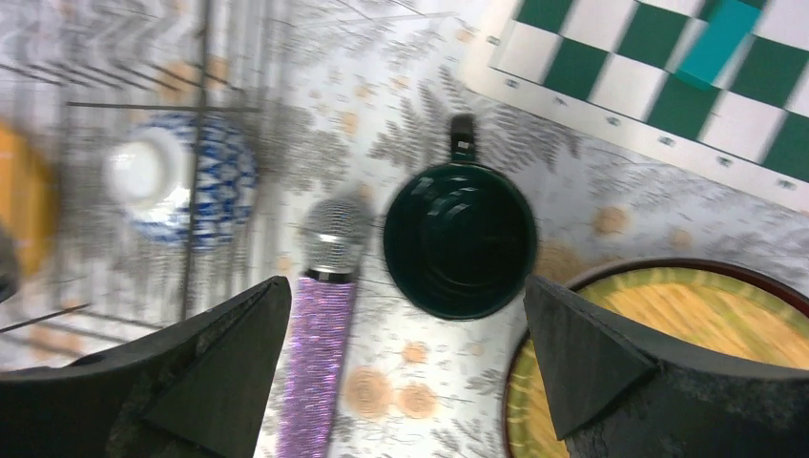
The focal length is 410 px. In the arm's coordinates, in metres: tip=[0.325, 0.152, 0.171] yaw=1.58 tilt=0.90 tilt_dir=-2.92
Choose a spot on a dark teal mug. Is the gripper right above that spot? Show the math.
Dark teal mug: pixel (459, 238)
Going straight down, the gripper lands at: (464, 258)
Gap right in the picture ~ -0.004 m
Gap up in the picture ~ 0.015 m
Picture right, in the arm's axes = (cos(yaw), sin(yaw)) = (cos(1.58), sin(1.58)) = (-0.009, 1.000)
Picture up, in the arm's axes = (-sin(yaw), cos(yaw)) = (-1.000, -0.009)
Move = gap right * picture right + gap up * picture up = -0.004 * (-0.009, 1.000) + 0.015 * (-1.000, -0.009) = (-0.015, -0.004) m
New position = tip + move = (0.325, 0.152) + (-0.015, -0.004) = (0.310, 0.148) m
Length of the move = sqrt((-0.015)**2 + (-0.004)**2) = 0.016 m
Lined up (within 0.02 m)? 0.016 < 0.02, so yes
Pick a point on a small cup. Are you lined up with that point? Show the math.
Small cup: pixel (150, 162)
Going straight down, the gripper lands at: (464, 258)
Gap right in the picture ~ -0.210 m
Gap up in the picture ~ 0.069 m
Picture right, in the arm's axes = (cos(yaw), sin(yaw)) = (cos(1.58), sin(1.58)) = (-0.009, 1.000)
Picture up, in the arm's axes = (-sin(yaw), cos(yaw)) = (-1.000, -0.009)
Move = gap right * picture right + gap up * picture up = -0.210 * (-0.009, 1.000) + 0.069 * (-1.000, -0.009) = (-0.067, -0.211) m
New position = tip + move = (0.325, 0.152) + (-0.067, -0.211) = (0.258, -0.059) m
Length of the move = sqrt((-0.067)**2 + (-0.211)**2) = 0.221 m
Lined up (within 0.02 m)? 0.221 >= 0.02, so no
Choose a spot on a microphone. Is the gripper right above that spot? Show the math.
Microphone: pixel (338, 218)
Going straight down, the gripper lands at: (464, 258)
Gap right in the picture ~ -0.084 m
Gap up in the picture ~ 0.029 m
Picture right, in the arm's axes = (cos(yaw), sin(yaw)) = (cos(1.58), sin(1.58)) = (-0.009, 1.000)
Picture up, in the arm's axes = (-sin(yaw), cos(yaw)) = (-1.000, -0.009)
Move = gap right * picture right + gap up * picture up = -0.084 * (-0.009, 1.000) + 0.029 * (-1.000, -0.009) = (-0.028, -0.084) m
New position = tip + move = (0.325, 0.152) + (-0.028, -0.084) = (0.297, 0.068) m
Length of the move = sqrt((-0.028)**2 + (-0.084)**2) = 0.089 m
Lined up (within 0.02 m)? 0.089 >= 0.02, so no
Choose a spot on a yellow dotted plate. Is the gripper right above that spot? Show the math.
Yellow dotted plate: pixel (709, 309)
Going straight down, the gripper lands at: (464, 258)
Gap right in the picture ~ 0.143 m
Gap up in the picture ~ -0.024 m
Picture right, in the arm's axes = (cos(yaw), sin(yaw)) = (cos(1.58), sin(1.58)) = (-0.009, 1.000)
Picture up, in the arm's axes = (-sin(yaw), cos(yaw)) = (-1.000, -0.009)
Move = gap right * picture right + gap up * picture up = 0.143 * (-0.009, 1.000) + (-0.024) * (-1.000, -0.009) = (0.023, 0.143) m
New position = tip + move = (0.325, 0.152) + (0.023, 0.143) = (0.348, 0.295) m
Length of the move = sqrt(0.023**2 + 0.143**2) = 0.145 m
Lined up (within 0.02 m)? 0.145 >= 0.02, so no
